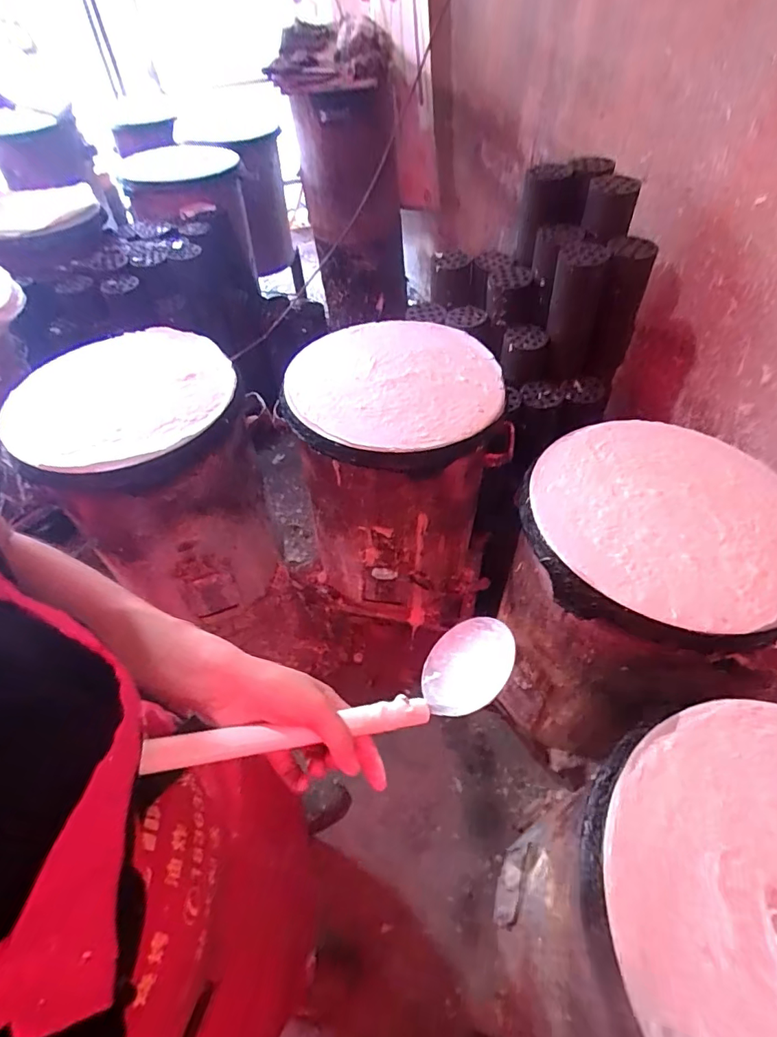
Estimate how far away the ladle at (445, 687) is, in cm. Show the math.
Endpoints: (141, 775), (514, 637)
Real span ≈ 31.5 cm
Apparent span = sqrt((514 - 141)^2 + (775 - 637)^2) = 398 px
Focal length ≈ 500 px
Depth = focal length * real span / apparent span = 500 * 31.5 / 398 = 39.6 cm
